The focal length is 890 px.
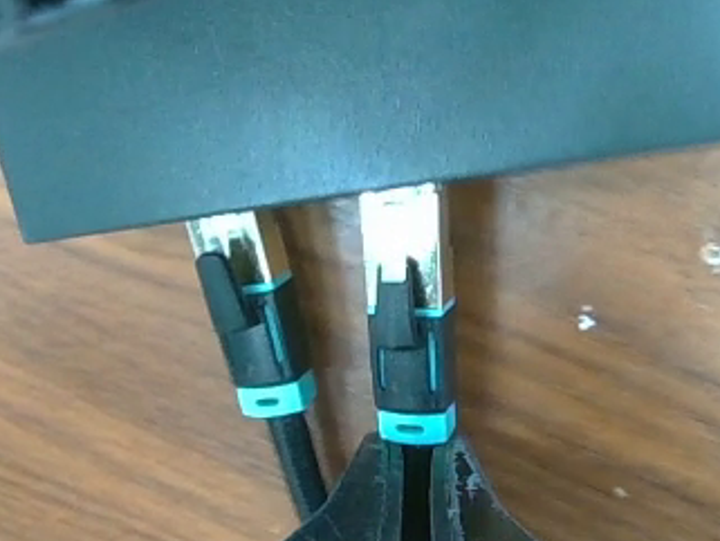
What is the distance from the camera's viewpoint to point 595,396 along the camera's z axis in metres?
0.140

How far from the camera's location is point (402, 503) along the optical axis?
114mm

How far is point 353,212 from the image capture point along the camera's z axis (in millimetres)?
146

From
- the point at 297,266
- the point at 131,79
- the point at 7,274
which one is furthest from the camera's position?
the point at 7,274

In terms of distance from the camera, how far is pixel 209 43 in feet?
0.384

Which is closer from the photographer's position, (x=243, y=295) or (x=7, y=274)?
(x=243, y=295)

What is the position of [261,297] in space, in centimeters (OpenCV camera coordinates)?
(-1.5, 0.4, 14.0)

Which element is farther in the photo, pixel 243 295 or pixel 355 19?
pixel 243 295

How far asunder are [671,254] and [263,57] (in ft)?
0.216

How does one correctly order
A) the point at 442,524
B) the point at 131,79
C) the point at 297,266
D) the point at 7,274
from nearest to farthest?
the point at 442,524, the point at 131,79, the point at 297,266, the point at 7,274

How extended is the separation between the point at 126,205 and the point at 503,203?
5.6 centimetres

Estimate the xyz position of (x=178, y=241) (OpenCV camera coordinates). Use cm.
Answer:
(-3.1, -0.5, 15.8)

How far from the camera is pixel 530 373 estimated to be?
0.468 feet

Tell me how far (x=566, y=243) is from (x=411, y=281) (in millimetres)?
26

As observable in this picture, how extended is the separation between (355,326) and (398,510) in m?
0.049

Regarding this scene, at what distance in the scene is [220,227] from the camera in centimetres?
13.7

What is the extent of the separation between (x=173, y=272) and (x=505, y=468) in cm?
6.8

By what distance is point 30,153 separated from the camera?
0.129m

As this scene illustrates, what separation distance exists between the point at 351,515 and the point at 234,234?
0.052 metres

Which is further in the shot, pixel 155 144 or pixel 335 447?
pixel 335 447

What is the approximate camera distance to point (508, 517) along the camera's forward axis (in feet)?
0.330

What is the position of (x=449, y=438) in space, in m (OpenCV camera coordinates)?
(0.014, 0.026, 0.133)

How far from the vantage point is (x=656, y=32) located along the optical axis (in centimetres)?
10.2
